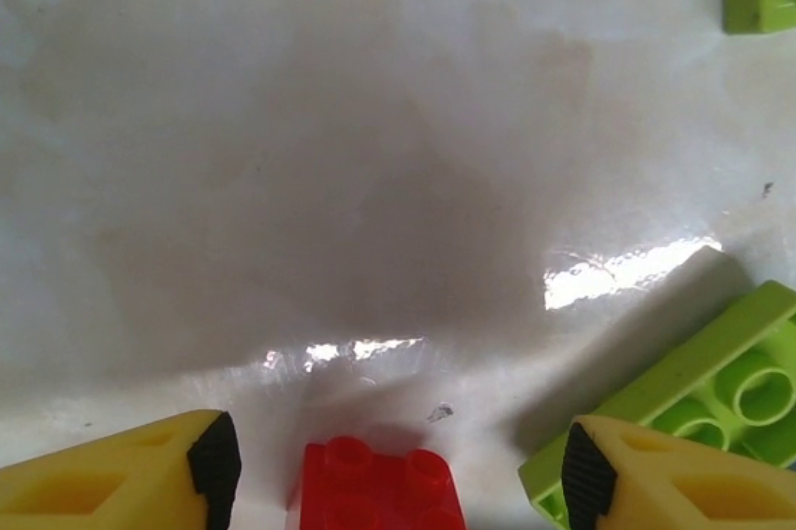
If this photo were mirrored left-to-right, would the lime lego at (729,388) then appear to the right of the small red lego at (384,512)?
no

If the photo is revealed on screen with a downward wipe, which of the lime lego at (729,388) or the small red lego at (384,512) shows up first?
the lime lego

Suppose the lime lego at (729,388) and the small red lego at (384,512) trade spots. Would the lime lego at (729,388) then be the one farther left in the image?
yes

